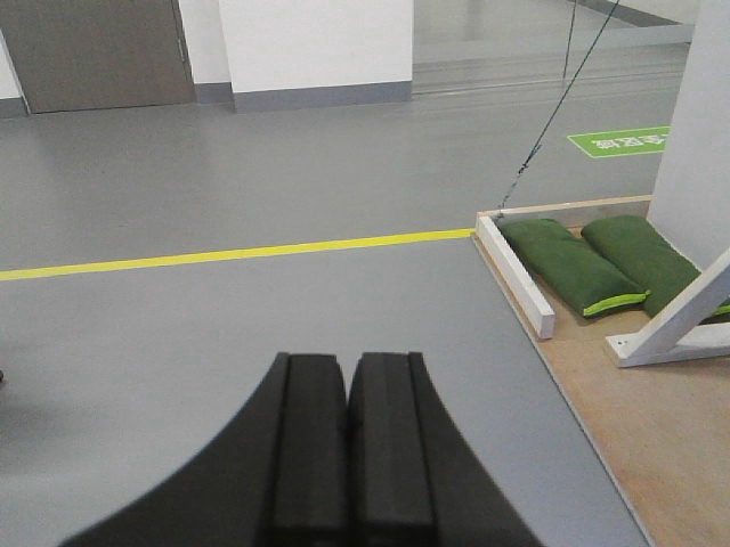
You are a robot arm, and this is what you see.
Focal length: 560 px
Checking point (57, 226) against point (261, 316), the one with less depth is point (261, 316).
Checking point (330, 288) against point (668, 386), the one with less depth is point (668, 386).
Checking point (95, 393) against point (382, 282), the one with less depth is point (95, 393).
